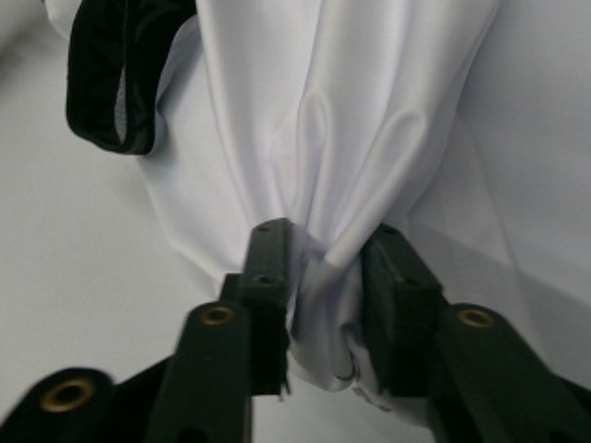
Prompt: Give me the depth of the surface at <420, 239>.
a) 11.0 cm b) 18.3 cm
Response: a

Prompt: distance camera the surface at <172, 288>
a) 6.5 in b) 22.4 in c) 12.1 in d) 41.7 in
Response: a

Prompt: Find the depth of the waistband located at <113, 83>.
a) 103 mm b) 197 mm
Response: b

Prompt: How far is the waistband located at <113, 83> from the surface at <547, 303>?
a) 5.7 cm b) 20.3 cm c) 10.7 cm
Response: b

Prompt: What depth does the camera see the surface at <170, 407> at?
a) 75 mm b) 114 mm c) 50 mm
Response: c

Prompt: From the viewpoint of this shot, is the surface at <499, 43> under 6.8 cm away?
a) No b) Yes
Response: a

